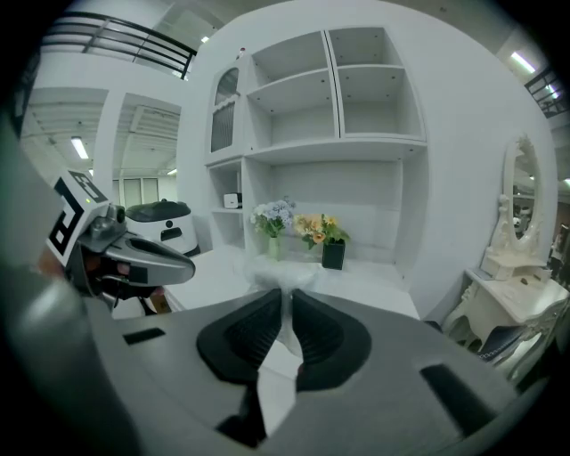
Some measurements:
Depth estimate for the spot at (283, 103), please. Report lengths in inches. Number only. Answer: 22.4
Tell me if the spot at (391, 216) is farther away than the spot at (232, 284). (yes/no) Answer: Yes.
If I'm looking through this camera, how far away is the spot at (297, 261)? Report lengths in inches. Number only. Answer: 26.1
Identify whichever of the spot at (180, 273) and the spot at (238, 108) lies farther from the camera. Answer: spot at (238, 108)
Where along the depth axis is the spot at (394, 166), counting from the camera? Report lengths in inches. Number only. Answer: 19.9
